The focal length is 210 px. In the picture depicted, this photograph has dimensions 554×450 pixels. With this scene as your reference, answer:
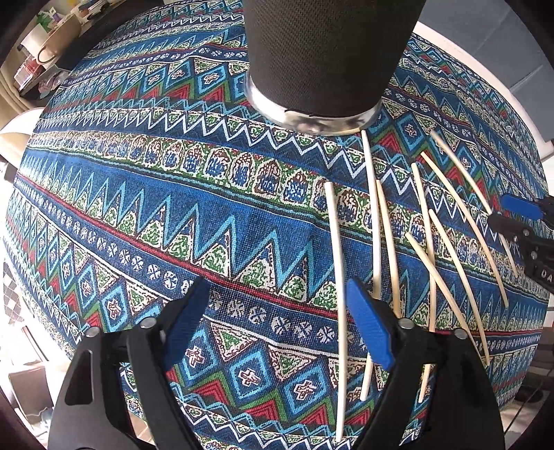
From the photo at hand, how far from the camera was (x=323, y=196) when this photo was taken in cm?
13.2

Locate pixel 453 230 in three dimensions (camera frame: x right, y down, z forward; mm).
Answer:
(143, 3, 128)

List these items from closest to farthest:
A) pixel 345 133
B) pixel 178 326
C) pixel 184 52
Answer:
pixel 178 326
pixel 345 133
pixel 184 52

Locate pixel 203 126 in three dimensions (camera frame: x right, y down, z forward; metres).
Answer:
(-0.056, -0.076, 0.144)

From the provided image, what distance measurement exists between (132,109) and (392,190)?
0.242 m

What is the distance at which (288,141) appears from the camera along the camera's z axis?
14.0 centimetres

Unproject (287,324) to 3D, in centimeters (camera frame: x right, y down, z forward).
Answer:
(0.7, 5.8, 11.7)

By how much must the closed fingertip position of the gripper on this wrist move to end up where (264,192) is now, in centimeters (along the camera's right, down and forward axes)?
(-0.7, -5.6, 0.2)

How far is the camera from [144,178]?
0.136m

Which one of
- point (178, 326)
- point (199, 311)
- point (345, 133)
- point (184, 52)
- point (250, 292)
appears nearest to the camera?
point (178, 326)

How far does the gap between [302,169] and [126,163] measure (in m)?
0.141

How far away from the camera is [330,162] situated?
136 mm

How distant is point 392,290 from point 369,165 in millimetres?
85

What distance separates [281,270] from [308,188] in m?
0.053

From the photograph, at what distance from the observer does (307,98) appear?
118mm

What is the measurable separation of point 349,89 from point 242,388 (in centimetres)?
20.1

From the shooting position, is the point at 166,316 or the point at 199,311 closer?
the point at 166,316

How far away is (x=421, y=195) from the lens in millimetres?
130

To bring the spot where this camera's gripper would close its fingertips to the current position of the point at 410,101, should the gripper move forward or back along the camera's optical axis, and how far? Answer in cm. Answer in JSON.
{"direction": "forward", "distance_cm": 2.3}

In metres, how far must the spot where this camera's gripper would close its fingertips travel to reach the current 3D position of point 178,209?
0.079

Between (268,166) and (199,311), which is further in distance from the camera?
(268,166)

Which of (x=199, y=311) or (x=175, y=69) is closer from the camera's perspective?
(x=199, y=311)

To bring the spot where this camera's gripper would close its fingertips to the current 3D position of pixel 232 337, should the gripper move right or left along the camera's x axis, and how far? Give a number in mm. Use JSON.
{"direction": "left", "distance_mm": 27}

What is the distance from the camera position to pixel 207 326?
0.116 meters

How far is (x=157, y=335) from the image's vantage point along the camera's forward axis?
64 millimetres

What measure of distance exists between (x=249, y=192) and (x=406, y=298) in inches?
4.99

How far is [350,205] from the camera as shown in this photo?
0.132 meters
